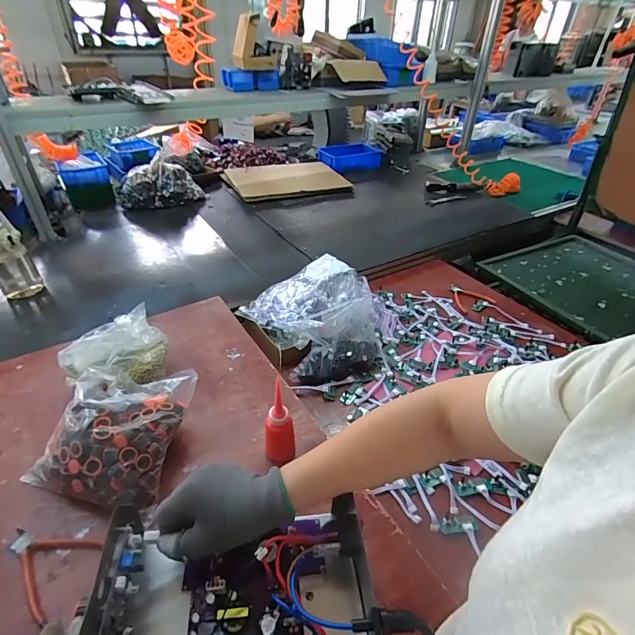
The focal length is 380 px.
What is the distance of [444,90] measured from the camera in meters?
1.943

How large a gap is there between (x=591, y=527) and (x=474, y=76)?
2425 millimetres

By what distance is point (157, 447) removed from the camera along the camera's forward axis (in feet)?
1.838

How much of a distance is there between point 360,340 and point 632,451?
0.740 metres

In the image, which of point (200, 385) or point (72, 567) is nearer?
point (72, 567)

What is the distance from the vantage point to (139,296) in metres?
1.044

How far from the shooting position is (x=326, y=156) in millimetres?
1971

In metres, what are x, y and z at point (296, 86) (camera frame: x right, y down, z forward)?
(-0.084, -0.922, 1.556)

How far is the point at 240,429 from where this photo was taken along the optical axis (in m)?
0.652

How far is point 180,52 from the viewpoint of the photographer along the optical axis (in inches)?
60.71

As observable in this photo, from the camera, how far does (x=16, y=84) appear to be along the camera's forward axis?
1.223 meters

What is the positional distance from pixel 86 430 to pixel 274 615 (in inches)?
14.68

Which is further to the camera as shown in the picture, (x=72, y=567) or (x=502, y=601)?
(x=72, y=567)

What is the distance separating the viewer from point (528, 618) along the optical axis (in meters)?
0.208

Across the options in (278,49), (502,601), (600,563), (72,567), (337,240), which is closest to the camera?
(600,563)

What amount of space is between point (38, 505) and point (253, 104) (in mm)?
1370

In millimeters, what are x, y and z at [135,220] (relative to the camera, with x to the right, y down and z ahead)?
(-665, -350, 1404)

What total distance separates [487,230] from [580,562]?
1.462 metres

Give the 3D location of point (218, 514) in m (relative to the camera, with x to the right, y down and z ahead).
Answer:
(-0.089, 0.177, 0.340)

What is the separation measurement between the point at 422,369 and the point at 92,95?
4.306 ft

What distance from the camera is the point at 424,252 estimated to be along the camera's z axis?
1361 mm

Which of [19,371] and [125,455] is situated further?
[19,371]

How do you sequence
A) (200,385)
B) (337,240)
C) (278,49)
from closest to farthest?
1. (200,385)
2. (337,240)
3. (278,49)
